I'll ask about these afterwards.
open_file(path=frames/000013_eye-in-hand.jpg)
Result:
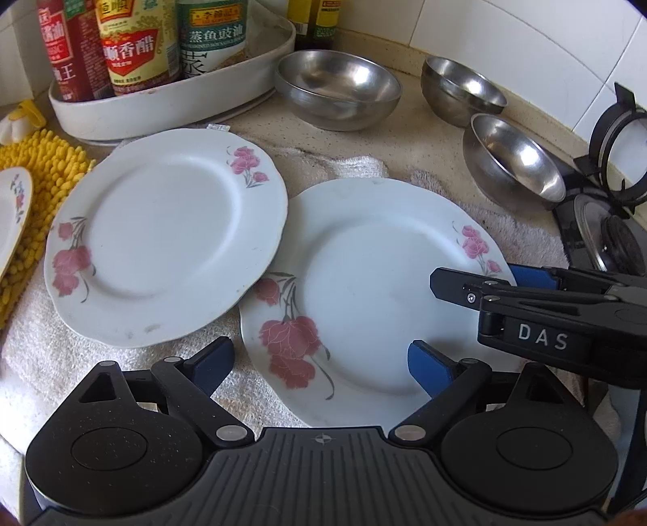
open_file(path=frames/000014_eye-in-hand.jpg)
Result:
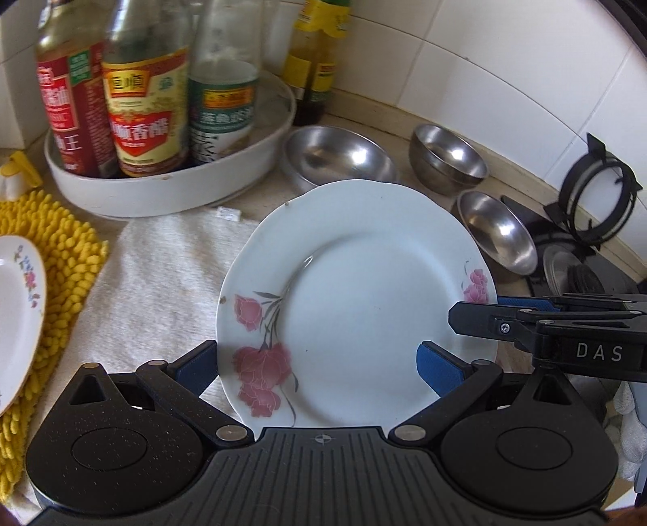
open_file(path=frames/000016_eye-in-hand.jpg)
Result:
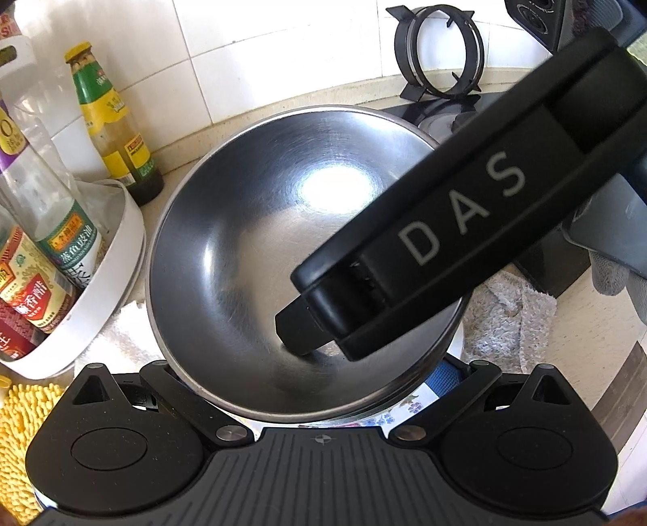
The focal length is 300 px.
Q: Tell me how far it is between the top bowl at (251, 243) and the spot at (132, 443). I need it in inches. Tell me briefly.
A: ~4 in
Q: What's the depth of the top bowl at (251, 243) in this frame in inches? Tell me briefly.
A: 6 in from the camera.
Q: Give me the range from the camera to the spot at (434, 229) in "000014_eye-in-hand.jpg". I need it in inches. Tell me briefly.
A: 7 in from the camera.
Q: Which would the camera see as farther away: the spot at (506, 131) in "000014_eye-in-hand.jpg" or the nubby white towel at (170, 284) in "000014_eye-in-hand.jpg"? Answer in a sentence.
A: The spot at (506, 131) in "000014_eye-in-hand.jpg" is more distant.
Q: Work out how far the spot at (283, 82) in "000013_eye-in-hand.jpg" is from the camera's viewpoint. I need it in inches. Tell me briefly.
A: About 8 in.
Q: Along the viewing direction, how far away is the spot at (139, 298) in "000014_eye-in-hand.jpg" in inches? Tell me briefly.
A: Approximately 8 in.
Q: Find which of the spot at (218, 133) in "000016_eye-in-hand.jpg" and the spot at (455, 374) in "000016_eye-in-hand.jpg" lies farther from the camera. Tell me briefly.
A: Probably the spot at (218, 133) in "000016_eye-in-hand.jpg".
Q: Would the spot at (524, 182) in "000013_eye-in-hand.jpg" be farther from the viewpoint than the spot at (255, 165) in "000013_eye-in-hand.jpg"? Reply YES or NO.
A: YES
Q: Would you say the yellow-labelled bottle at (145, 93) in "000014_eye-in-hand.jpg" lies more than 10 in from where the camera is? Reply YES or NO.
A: NO
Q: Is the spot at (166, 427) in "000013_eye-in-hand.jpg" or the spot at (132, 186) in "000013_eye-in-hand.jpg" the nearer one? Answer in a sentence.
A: That would be the spot at (166, 427) in "000013_eye-in-hand.jpg".
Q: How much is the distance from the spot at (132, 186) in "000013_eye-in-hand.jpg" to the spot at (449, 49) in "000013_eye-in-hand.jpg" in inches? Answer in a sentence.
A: My estimate is 18 in.
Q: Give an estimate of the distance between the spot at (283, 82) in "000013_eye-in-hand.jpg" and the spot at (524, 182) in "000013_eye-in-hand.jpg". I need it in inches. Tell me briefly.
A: 10 in
